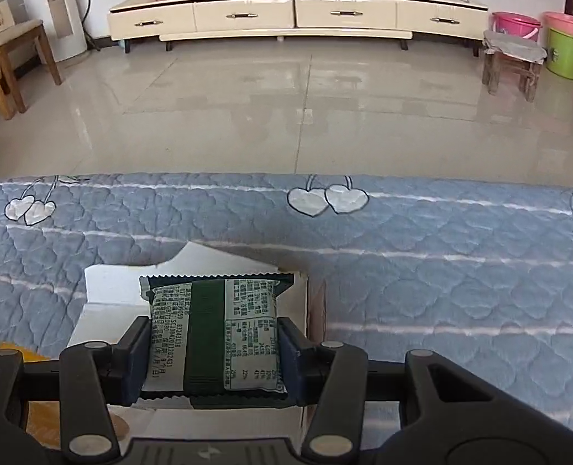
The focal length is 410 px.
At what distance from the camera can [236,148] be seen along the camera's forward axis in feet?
4.585

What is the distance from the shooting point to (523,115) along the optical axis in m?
1.586

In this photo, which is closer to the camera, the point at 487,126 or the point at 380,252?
the point at 380,252

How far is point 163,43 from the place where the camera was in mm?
2398

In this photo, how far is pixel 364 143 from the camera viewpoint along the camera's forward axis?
55.13 inches

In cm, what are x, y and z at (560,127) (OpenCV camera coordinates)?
(125.6, -47.3, 152.6)

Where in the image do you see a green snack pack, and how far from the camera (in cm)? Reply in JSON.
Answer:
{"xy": [216, 336], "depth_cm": 12.3}

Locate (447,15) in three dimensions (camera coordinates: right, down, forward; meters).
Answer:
(0.906, -1.149, 1.883)

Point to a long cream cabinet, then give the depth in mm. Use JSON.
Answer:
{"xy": [291, 10], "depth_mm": 1963}

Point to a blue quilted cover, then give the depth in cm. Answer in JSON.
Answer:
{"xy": [457, 275], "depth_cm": 26.2}

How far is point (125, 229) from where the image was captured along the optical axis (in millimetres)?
301

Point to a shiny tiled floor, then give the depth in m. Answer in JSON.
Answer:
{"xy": [291, 99], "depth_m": 1.675}

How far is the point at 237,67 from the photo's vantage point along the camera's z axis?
1.978m

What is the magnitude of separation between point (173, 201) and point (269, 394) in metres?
0.236

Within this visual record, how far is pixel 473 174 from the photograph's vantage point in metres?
1.261

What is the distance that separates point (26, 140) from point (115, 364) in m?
1.877

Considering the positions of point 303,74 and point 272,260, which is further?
point 303,74

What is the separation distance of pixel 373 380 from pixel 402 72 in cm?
202.4

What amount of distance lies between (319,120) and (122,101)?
0.928m

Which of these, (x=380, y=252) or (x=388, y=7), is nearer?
(x=380, y=252)

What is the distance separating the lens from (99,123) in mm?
1611
